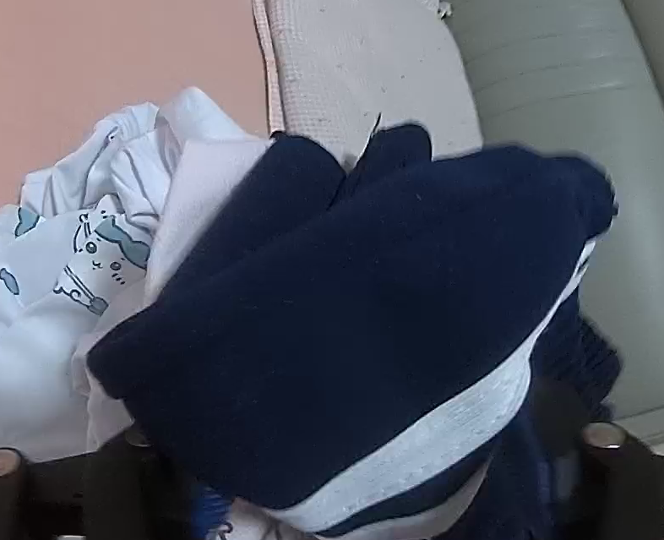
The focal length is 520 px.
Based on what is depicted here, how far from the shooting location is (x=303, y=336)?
0.082m

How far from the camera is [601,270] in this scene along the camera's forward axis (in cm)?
65.2

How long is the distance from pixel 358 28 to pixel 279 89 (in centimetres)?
15.9

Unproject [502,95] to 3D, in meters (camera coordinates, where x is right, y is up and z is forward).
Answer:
(0.253, 0.257, 0.714)

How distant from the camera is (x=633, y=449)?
0.074 metres

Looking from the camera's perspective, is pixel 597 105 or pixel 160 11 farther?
pixel 597 105

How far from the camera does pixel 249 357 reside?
0.267 ft

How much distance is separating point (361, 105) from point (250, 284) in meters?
0.444

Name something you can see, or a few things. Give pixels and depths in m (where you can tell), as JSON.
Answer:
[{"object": "white cat-print garment", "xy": [43, 296]}, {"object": "grey-green headboard", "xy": [550, 0], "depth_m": 0.690}]

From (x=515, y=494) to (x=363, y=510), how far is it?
0.088 ft

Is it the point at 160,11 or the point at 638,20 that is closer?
the point at 160,11

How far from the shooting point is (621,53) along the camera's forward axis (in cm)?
66.1

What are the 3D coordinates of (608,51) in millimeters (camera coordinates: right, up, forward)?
(423, 324, 663)

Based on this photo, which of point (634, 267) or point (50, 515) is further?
point (634, 267)

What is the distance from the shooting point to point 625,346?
63.0 cm

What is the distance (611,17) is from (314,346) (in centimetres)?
84.4

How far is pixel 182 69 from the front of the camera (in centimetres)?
34.1

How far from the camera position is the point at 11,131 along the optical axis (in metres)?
0.218
